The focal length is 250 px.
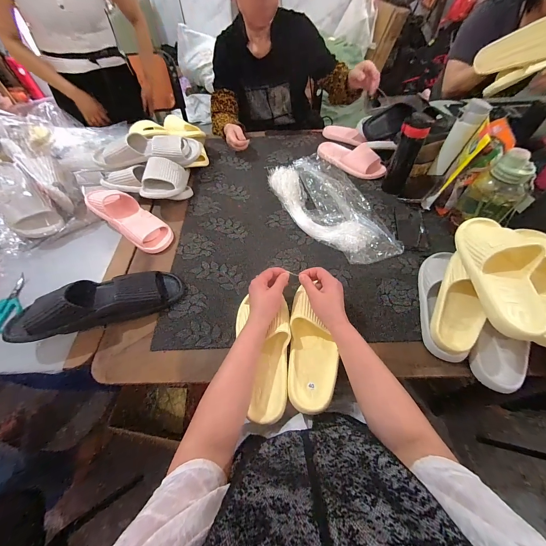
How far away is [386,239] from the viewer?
682 mm

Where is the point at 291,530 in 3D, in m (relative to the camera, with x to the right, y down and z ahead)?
(0.017, 0.243, 0.241)

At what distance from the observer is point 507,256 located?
47.5cm

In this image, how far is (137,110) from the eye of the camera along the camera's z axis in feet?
4.019

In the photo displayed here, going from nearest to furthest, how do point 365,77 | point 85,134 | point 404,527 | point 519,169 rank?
point 404,527 → point 519,169 → point 365,77 → point 85,134

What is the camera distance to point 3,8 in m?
0.823

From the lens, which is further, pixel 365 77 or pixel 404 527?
pixel 365 77

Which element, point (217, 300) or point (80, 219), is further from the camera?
point (80, 219)

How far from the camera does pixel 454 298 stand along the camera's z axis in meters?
0.497

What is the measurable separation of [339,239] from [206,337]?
39.8cm

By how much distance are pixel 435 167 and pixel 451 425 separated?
0.968 meters

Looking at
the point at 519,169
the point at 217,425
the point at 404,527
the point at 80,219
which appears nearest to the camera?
the point at 404,527

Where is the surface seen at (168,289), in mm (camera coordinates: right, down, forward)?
(-242, 39, 588)

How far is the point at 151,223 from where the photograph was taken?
0.702 m

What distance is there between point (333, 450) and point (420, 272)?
0.455m

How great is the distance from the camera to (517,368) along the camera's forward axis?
0.472 meters

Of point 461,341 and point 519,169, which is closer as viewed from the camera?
point 461,341

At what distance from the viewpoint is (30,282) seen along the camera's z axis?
2.049ft

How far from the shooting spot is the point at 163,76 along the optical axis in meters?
1.364

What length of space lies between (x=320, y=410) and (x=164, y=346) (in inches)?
12.91

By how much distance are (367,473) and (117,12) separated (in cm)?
162.2

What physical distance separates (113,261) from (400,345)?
0.718 metres

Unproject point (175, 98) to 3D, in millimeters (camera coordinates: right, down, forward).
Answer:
(-578, -1035, 1515)
